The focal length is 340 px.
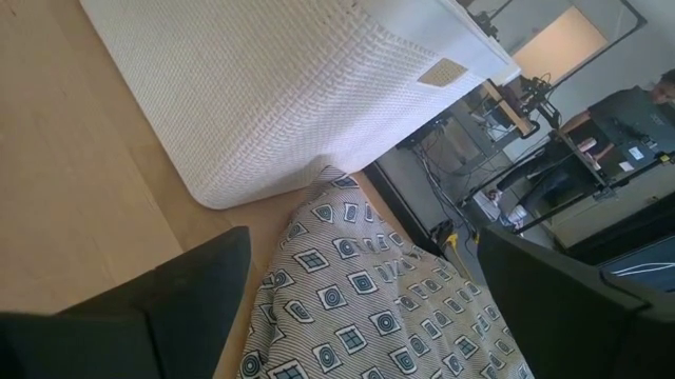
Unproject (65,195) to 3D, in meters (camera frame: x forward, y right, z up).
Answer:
(0.209, -0.166, -0.004)

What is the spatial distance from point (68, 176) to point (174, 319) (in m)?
0.212

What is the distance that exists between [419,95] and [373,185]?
0.239 m

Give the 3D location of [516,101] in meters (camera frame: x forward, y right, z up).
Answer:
(3.006, 1.590, 0.774)

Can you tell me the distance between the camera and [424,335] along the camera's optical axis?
27.9 centimetres

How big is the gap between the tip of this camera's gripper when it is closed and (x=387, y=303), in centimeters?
17.0

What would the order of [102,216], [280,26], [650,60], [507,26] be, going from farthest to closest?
1. [507,26]
2. [650,60]
3. [102,216]
4. [280,26]

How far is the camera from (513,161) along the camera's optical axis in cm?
330.1

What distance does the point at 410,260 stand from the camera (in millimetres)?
366

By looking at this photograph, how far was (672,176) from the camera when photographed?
3638 mm

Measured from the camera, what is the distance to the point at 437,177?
3014 mm

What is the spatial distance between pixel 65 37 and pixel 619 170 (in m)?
3.187

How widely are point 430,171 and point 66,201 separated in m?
2.974

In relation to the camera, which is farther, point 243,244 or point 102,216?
point 102,216

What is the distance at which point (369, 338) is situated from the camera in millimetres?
233

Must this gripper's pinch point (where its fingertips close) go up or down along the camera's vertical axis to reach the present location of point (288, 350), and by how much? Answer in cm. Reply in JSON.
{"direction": "down", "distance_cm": 7.7}

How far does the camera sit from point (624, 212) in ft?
12.622

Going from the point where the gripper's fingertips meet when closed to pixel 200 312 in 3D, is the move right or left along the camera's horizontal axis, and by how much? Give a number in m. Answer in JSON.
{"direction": "left", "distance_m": 0.039}

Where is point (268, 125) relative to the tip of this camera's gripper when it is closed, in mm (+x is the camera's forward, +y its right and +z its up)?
(104, -52, 58)

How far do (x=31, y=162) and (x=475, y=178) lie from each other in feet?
11.832

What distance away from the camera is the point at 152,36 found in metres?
0.257

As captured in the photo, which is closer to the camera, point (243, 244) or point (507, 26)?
point (243, 244)

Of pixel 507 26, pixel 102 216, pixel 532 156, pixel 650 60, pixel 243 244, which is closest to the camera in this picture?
pixel 243 244

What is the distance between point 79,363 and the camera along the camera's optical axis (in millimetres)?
41

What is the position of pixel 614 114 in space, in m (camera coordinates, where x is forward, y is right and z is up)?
(2.658, 2.180, 0.588)

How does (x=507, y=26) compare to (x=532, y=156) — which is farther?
(x=507, y=26)
